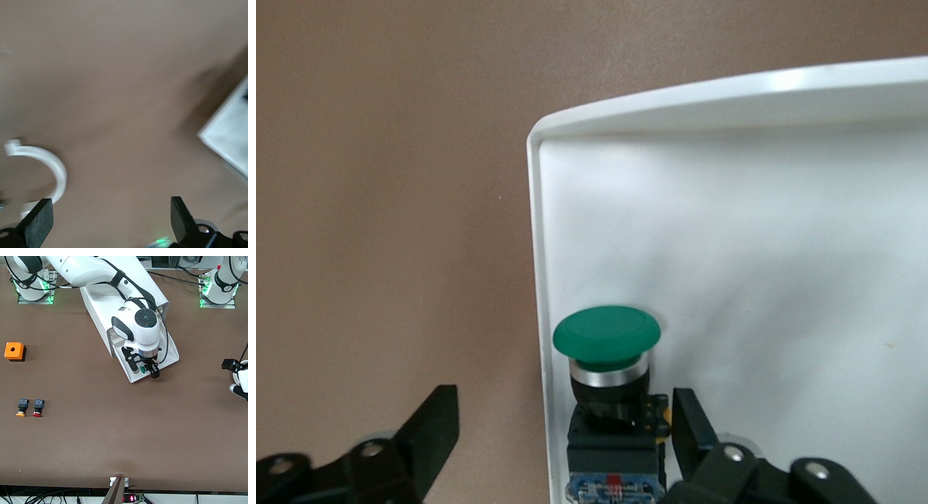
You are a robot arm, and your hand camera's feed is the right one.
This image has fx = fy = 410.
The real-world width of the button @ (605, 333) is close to 4 centimeters.
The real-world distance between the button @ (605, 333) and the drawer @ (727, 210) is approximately 6 centimeters.
